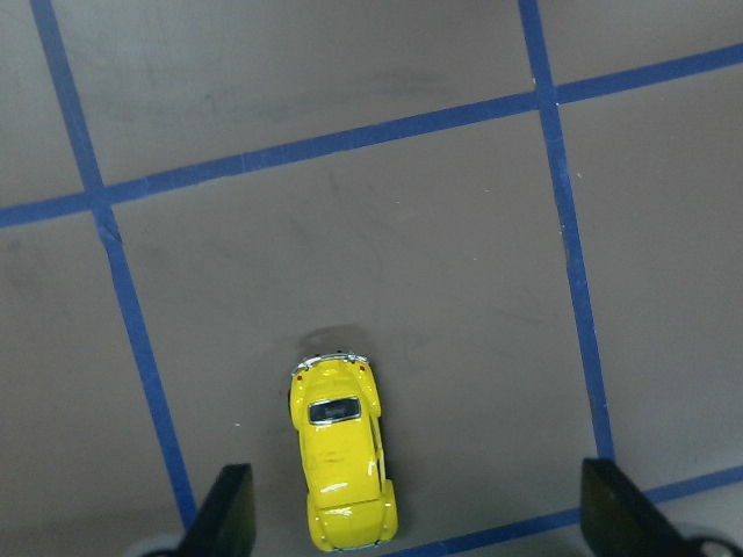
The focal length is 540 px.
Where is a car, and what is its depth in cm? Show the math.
Location: (333, 397)
Edge pixels: (300, 457), (381, 445)
Size in pixels = √((381 - 300)² + (457 - 445)²) = 82 px
Physical size ≈ 4.1 cm
Depth = focal length × physical size / size in pixels = 540 × 4.1 / 82 = 27.0 cm
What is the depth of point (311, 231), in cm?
28.7
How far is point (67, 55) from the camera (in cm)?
27.0
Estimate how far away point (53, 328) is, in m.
0.287
